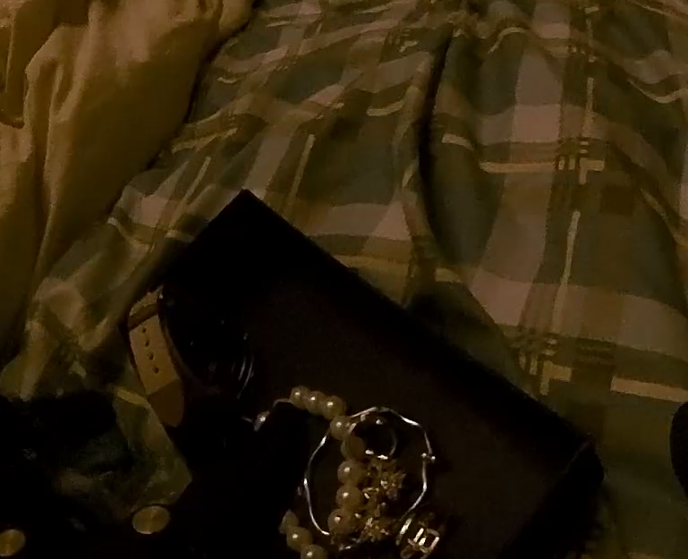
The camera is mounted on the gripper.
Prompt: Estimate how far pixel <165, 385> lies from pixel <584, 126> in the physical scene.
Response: 199 mm

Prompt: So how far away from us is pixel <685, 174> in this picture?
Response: Estimated at 212 mm.

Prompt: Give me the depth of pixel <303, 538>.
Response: Maybe 178 mm.

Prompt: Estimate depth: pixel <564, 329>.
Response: 178 mm, roughly.

